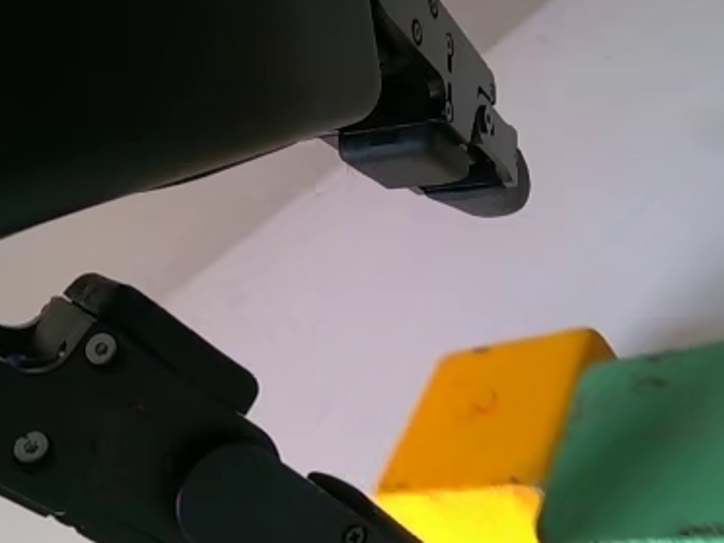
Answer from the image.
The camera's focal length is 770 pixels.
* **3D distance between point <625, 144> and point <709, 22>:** 0.091 metres
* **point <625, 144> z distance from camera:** 0.344 metres
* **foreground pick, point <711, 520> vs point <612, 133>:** point <711, 520>
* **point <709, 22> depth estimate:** 0.380 metres
